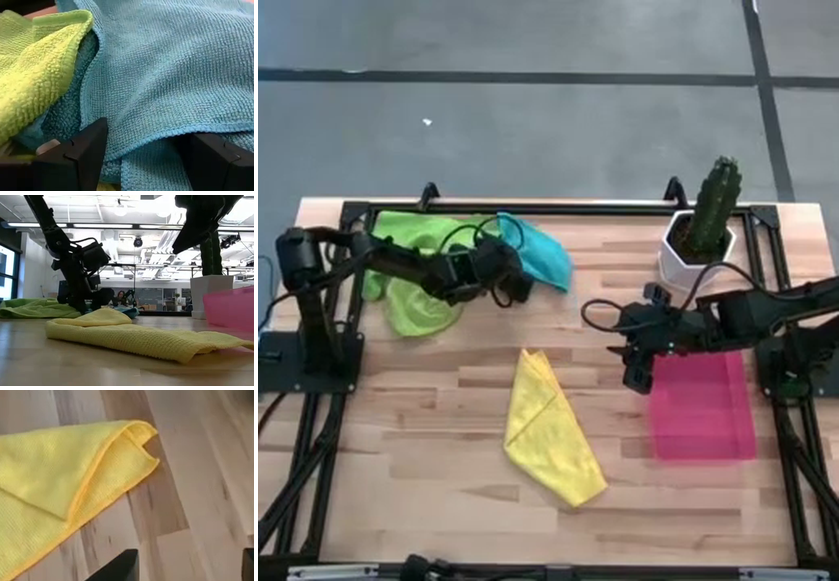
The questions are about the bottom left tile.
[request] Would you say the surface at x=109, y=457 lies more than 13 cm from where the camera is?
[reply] Yes.
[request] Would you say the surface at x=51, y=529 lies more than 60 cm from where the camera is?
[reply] No.
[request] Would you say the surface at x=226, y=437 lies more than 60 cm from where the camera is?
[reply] No.
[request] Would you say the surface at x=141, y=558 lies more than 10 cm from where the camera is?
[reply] Yes.
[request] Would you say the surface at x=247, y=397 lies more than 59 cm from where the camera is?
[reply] No.
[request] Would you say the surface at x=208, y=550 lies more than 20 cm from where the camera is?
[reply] Yes.
